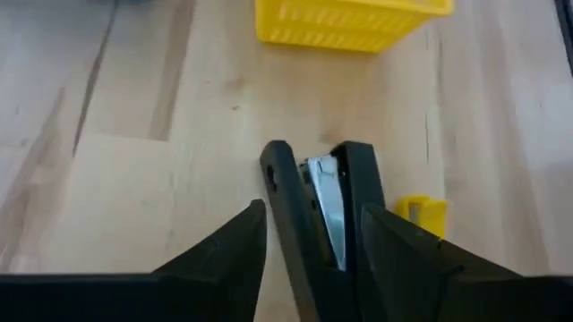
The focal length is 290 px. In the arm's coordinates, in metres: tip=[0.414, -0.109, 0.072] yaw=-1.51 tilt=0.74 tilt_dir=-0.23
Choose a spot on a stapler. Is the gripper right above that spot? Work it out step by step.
Stapler: pixel (320, 210)
Where the gripper would land: (290, 228)
Error right in the picture ~ 0.018 m
Error up in the picture ~ 0.010 m
Picture right, in the arm's axes = (cos(yaw), sin(yaw)) = (cos(-1.51), sin(-1.51)) = (0.061, -0.998)
Picture up, in the arm's axes = (-sin(yaw), cos(yaw)) = (0.998, 0.061)
Move = error right * picture right + error up * picture up = 0.018 * (0.061, -0.998) + 0.010 * (0.998, 0.061) = (0.011, -0.017) m
Goal = tip + move = (0.414, -0.109) + (0.011, -0.017) = (0.425, -0.126) m
Distance to move = sqrt(0.011**2 + (-0.017)**2) = 0.02025 m
Lined up (within 0.02 m)? 0.02025 >= 0.02, so no
